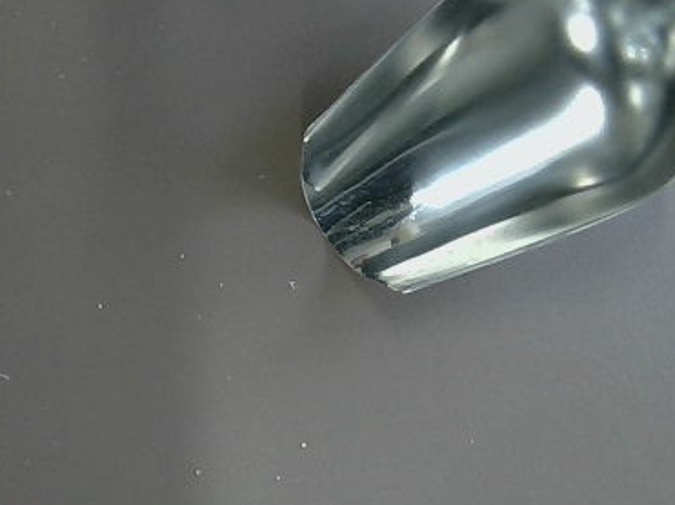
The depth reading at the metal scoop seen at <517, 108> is 296 mm.
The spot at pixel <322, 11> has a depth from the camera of 321 mm.
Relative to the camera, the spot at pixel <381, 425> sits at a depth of 326 mm.
